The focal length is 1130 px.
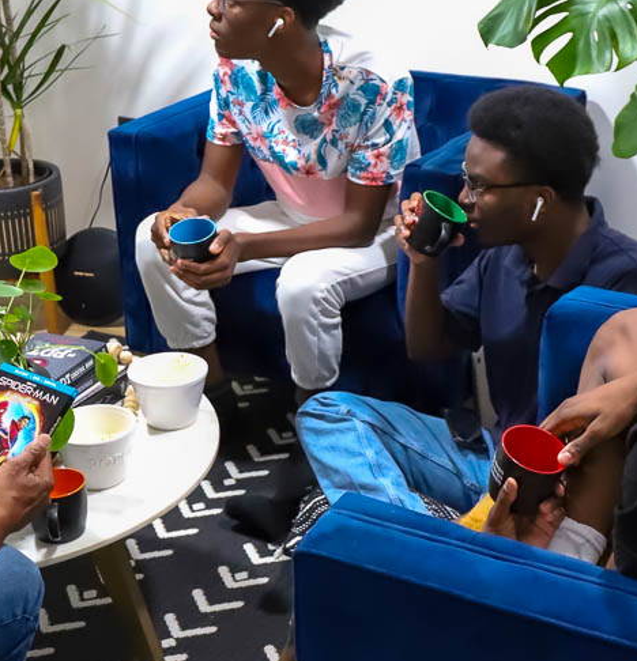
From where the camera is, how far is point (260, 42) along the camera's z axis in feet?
8.31

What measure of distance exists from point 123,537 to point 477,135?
3.14 ft

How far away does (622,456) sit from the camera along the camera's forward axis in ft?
4.77

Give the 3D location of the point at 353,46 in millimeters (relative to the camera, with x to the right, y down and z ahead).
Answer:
(79, -660, 2652)

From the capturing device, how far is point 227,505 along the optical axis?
2.46 m

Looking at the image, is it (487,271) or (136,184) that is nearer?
(487,271)

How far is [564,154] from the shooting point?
1974 millimetres

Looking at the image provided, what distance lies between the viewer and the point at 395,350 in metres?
2.57

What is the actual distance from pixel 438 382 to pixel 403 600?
147cm

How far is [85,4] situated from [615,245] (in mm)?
2174

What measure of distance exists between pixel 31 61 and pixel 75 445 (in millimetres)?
2213

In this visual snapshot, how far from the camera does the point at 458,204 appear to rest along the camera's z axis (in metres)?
2.16

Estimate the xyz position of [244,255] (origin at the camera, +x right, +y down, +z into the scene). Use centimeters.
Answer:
(-17, -17, 261)

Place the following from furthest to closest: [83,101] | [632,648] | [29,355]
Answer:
[83,101], [29,355], [632,648]

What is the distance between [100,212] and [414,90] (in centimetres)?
140

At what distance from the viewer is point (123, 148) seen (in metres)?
2.71

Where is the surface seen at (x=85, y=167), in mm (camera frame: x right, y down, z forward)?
(-785, -548, 3761)

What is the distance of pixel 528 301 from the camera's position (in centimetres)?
203

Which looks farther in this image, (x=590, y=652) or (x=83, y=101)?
(x=83, y=101)

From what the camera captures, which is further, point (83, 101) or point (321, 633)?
point (83, 101)

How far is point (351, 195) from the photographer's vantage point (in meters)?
2.60

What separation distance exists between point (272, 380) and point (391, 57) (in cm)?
93

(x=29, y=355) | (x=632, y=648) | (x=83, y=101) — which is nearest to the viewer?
(x=632, y=648)
